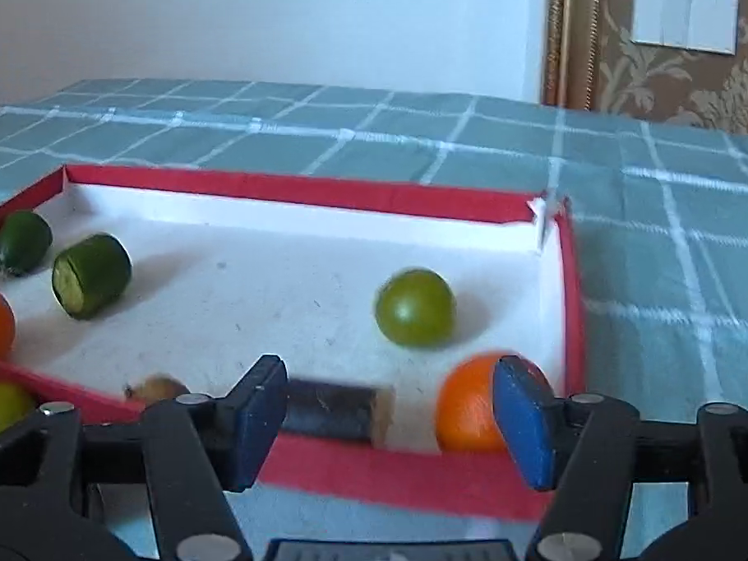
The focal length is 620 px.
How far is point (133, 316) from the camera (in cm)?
28.0
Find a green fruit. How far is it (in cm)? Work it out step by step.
Position in the image: (417, 303)
Opposite edges: (375, 307), (454, 307)
Span in the image = 454 - 375 = 79 px
Actual span: about 3.4 cm
Depth = focal length * actual span / span in the image = 620 * 3.4 / 79 = 26.7 cm
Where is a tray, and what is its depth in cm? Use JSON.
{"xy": [247, 266], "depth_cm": 32.3}
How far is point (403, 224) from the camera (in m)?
0.345
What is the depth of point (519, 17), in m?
0.886
